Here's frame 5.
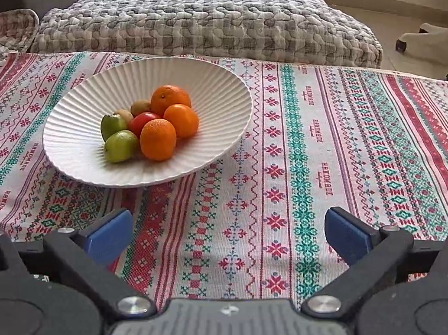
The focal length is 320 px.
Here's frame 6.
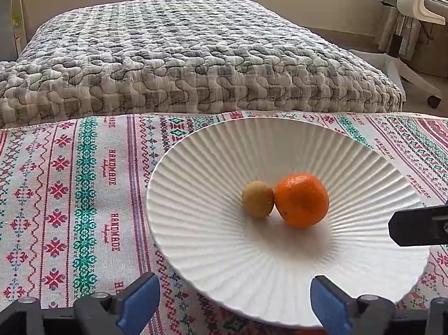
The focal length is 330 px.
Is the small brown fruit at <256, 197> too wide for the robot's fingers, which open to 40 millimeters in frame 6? No.
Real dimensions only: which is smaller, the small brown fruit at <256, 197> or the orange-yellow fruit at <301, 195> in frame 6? The small brown fruit.
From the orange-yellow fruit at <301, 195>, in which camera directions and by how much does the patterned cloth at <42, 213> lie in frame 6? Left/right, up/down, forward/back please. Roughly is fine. Left: 205 millimeters, down: 14 millimeters, back: 1 millimeter.
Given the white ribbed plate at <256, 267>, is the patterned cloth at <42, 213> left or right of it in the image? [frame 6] Left.
